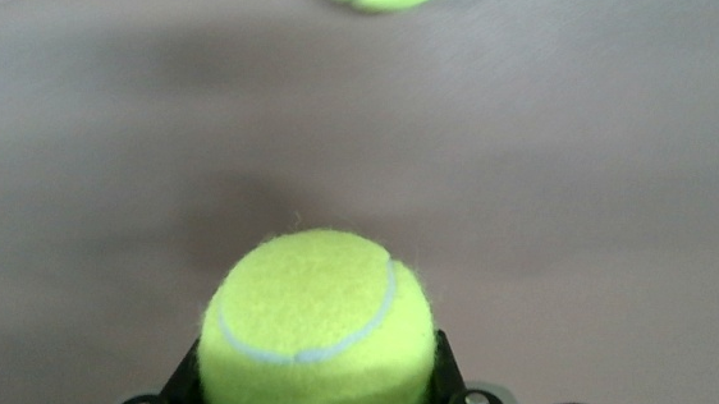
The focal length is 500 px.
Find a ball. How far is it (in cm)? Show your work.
Location: (316, 341)
Opposite edges: (197, 353), (434, 353)
Apparent size = 434 - 197 = 237 px
True size: about 6.1 cm
Distance from the camera = focal length * true size / apparent size = 500 * 6.1 / 237 = 12.9 cm
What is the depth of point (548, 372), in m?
0.274
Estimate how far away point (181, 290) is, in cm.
26.1
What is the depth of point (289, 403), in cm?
11.4
